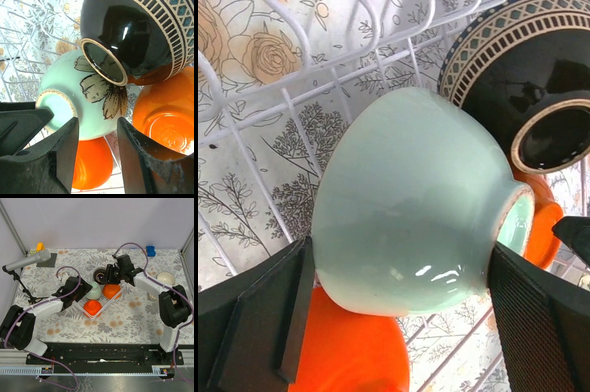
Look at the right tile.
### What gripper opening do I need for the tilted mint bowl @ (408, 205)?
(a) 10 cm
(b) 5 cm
(a) 10 cm

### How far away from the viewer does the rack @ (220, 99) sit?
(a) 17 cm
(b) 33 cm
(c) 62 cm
(a) 17 cm

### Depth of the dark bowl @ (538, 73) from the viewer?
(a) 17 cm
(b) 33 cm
(a) 17 cm

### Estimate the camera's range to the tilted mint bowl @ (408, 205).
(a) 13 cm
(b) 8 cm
(a) 13 cm

